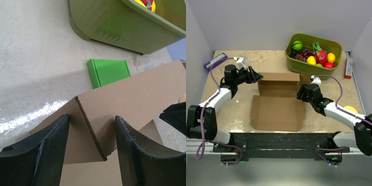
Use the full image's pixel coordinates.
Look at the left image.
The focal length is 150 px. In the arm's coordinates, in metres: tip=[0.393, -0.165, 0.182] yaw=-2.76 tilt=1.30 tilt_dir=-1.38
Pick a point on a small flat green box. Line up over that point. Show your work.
Small flat green box: at (109, 72)
Spot straight below the gripper: (91, 118)
Gap right in the image ≈ 0.140 m
Gap up in the image ≈ 0.168 m
Image right, in the arm's axes = (cos(yaw), sin(yaw)) = (cos(-2.76), sin(-2.76)) = (-0.928, -0.372)
Image up, in the arm's axes = (-sin(yaw), cos(yaw)) = (0.372, -0.928)
Move = gap right × image right + gap up × image up = 0.140 × (-0.928, -0.372) + 0.168 × (0.372, -0.928) = (-0.067, -0.208) m
Goal = tip + move = (0.393, -0.165) + (-0.067, -0.208) = (0.326, -0.373) m
Distance to move = √((-0.067)² + (-0.208)²) = 0.219 m
Already lined up (within 0.02 m)? 0.219 ≥ 0.02, so no
